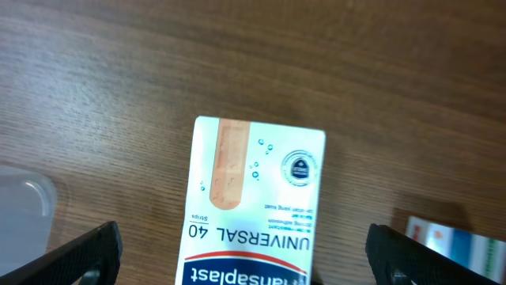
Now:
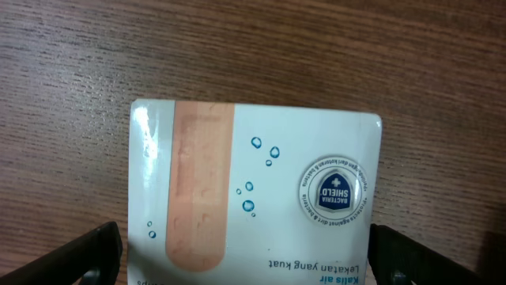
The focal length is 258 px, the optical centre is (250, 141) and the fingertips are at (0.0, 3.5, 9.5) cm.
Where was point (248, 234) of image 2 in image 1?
[254, 190]
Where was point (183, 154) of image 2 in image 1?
[222, 146]
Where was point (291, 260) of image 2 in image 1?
[276, 204]
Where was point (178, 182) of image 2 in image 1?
[218, 160]
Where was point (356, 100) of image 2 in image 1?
[318, 124]
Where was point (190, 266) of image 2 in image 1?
[222, 206]
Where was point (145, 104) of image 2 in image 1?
[203, 119]
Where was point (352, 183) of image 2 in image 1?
[309, 165]
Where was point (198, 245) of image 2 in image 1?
[227, 195]
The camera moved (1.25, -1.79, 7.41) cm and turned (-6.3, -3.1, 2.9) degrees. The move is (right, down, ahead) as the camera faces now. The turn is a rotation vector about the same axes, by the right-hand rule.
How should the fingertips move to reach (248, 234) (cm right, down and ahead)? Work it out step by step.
Same point in image 1: (254, 190)
Lens distortion: small
Corrected for the turn = (254, 190) rotated by (6.3, 3.1, -2.9) degrees = (270, 161)
Parallax in y = 161 - 234 = -73 px
Pixels from centre = 161 - 141 = 20 px
Depth = (focal length * move down - pixels from centre * move ahead) / parallax = (258 * (-1.79) - 20 * 7.41) / (-73) = (-461.82 - 148.2) / (-73) = -610.02 / (-73) = 8.4 cm
Right of the camera = (x - centre x) * depth / focal length = (248 - 250) * 8.4 / 258 = -0.1 cm
Down from the camera = (y - centre y) * depth / focal length = (234 - 141) * 8.4 / 258 = 3.0 cm
Offset = (right, down, depth) - fingertips = (-0.1, 3.0, 8.4) - (0.0, 3.5, 9.5) = (-0.1, -0.5, -1.1) cm
Is that point where the fingertips would close? yes
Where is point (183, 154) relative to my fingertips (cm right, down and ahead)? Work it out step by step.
Same point in image 1: (222, 146)
Lens distortion: small
Corrected for the turn = (222, 146) rotated by (6.3, 3.1, -2.9) degrees = (236, 119)
Parallax in x = 236 - 183 = 53 px
Pixels from centre = 236 - 250 = -14 px
Depth = (focal length * move right - pixels from centre * move ahead) / parallax = (258 * 1.25 - (-14) * 7.41) / 53 = (322.5 - (-103.74)) / 53 = 426.24 / 53 = 8.0 cm
Right of the camera = (x - centre x) * depth / focal length = (183 - 250) * 8.0 / 258 = -2.1 cm
Down from the camera = (y - centre y) * depth / focal length = (154 - 141) * 8.0 / 258 = 0.4 cm
Offset = (right, down, depth) - fingertips = (-2.1, 0.4, 8.0) - (0.0, 3.5, 9.5) = (-2.1, -3.1, -1.5) cm
Is that point where the fingertips would close? no
